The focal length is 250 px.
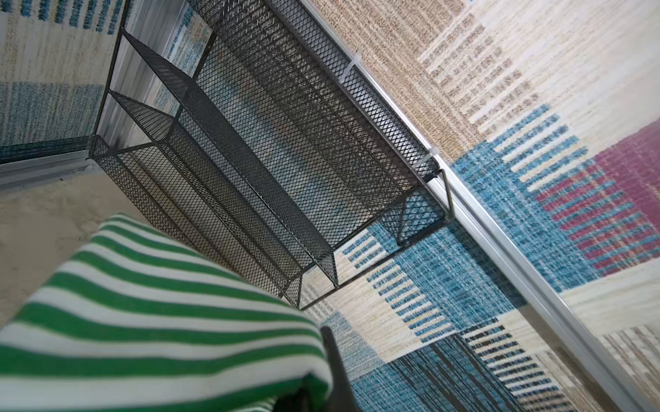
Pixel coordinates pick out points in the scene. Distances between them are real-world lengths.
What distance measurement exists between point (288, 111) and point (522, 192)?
303 millimetres

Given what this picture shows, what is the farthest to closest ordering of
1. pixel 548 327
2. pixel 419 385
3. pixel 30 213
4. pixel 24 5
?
pixel 419 385 → pixel 548 327 → pixel 30 213 → pixel 24 5

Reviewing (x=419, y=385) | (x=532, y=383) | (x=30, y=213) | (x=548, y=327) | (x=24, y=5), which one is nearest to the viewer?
(x=24, y=5)

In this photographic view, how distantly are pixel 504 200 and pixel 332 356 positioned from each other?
0.323 metres

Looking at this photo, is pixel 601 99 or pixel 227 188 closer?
pixel 601 99

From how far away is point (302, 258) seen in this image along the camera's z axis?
0.420m

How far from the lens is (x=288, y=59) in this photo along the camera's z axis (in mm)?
297

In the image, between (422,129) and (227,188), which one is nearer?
(422,129)

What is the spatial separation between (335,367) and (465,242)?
1.096ft

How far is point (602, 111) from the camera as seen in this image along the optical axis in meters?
0.260

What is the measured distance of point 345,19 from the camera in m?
0.294

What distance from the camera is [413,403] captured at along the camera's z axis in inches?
19.11

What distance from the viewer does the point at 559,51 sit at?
0.253m

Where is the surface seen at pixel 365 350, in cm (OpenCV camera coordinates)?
(6.3, 25.0, 47.1)

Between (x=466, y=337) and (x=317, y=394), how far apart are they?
0.429 m

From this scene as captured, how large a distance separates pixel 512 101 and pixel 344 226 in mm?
249

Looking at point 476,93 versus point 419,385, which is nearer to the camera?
point 476,93

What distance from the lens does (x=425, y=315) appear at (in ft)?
1.360

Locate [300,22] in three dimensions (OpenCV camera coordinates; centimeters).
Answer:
(-3.5, -19.9, 27.7)

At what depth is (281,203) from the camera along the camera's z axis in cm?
40.9

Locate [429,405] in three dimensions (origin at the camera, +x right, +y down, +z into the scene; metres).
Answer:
(0.180, 0.342, 0.477)

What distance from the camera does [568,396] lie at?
1.295 ft

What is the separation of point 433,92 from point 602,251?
0.259 m
